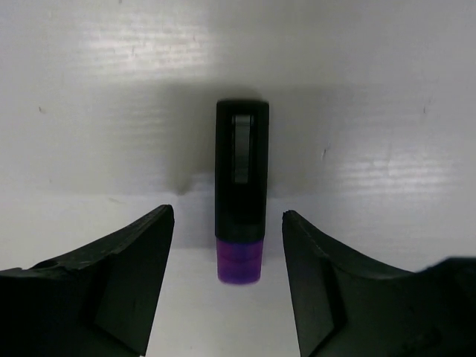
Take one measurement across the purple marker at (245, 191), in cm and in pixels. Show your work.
Physical size ≈ 2.6 cm
Opposite edges: (215, 191), (266, 192)
Apparent size = √((266 − 215)² + (192 − 191)²) = 51 px
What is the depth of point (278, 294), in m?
0.197
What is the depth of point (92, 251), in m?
0.086
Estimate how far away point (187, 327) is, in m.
0.212
